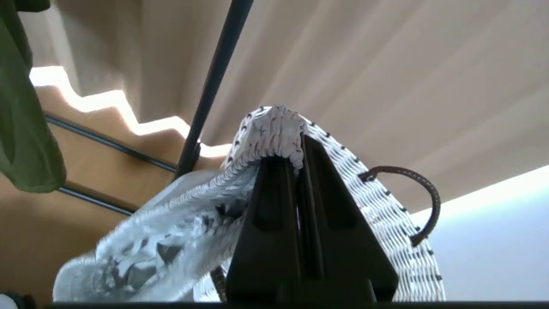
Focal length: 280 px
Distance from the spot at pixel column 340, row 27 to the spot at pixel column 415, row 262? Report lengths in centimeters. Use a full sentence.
The vector from the spot at pixel column 415, row 262 to the spot at pixel column 340, row 27 has a length of 44 centimeters.

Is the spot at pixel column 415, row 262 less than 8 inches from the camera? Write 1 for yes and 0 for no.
0

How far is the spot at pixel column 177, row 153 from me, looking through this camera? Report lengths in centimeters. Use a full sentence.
Looking through the camera, the spot at pixel column 177, row 153 is about 84 centimeters away.

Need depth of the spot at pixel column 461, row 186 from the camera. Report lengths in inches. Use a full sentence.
Along the camera's viewing axis, the spot at pixel column 461, row 186 is 33 inches out.

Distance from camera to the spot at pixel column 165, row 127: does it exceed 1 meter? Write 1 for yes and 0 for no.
0

